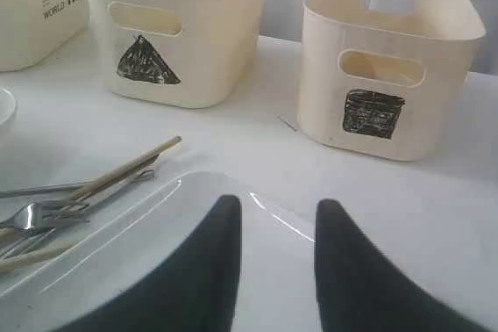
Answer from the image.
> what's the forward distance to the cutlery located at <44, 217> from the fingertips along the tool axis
17.8 cm
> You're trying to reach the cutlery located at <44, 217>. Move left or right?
left
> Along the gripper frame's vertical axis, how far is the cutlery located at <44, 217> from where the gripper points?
down: 11.4 cm
